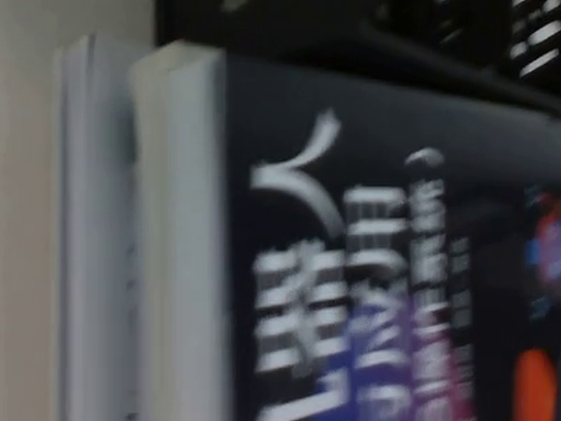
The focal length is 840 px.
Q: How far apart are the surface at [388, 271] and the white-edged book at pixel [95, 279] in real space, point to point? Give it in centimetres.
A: 8.7
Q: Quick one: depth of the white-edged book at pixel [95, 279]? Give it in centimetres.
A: 21.9
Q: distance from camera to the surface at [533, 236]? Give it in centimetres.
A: 33.3
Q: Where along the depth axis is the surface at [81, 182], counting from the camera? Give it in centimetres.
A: 22.0
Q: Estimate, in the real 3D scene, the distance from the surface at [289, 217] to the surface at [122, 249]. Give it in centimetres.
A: 4.6
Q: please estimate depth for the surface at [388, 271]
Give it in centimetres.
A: 25.3
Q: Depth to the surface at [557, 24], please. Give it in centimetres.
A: 47.2
